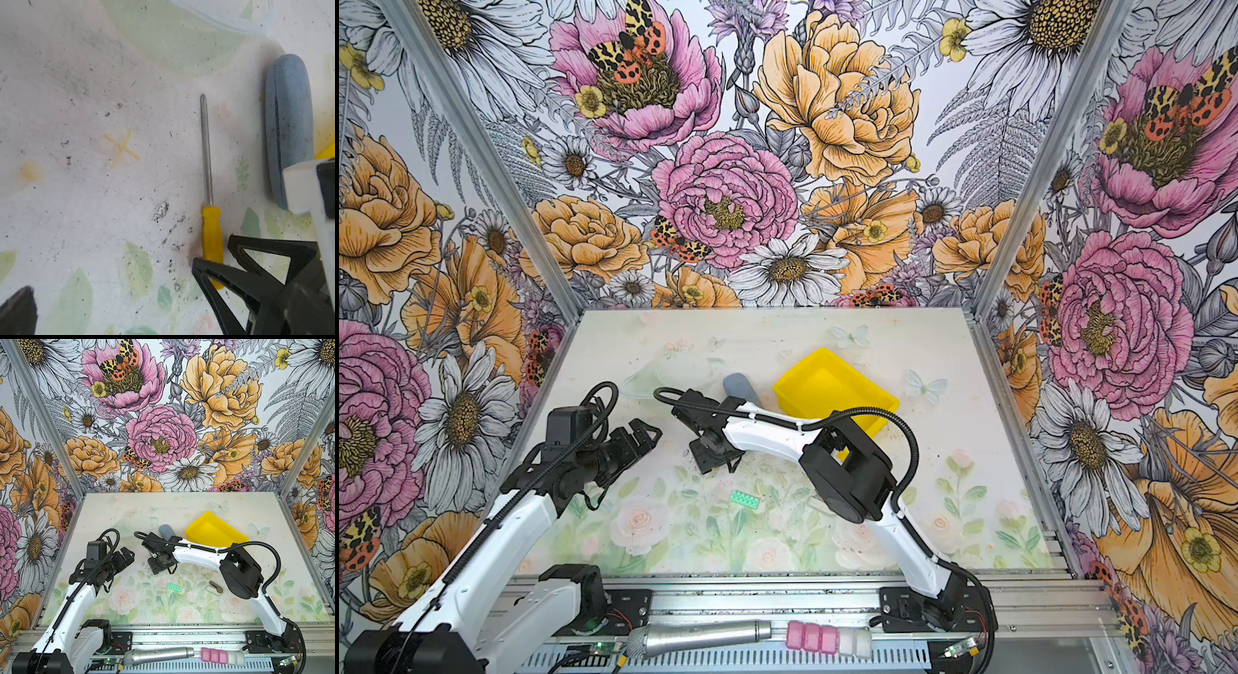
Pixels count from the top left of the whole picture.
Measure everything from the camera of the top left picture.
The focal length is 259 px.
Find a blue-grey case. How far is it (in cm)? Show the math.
Pixel: (289, 125)
Edges: (264, 133), (313, 131)
Size in pixels = sqrt((313 - 264)**2 + (133 - 131)**2) = 49 px
Actual size ~ 5.3 cm
Depth = focal length * actual size / size in pixels = 259 * 5.3 / 49 = 28.0 cm
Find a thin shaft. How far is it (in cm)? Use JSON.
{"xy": [207, 149], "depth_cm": 24.1}
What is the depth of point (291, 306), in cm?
9.7
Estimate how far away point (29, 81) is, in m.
0.161
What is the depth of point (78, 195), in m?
0.177
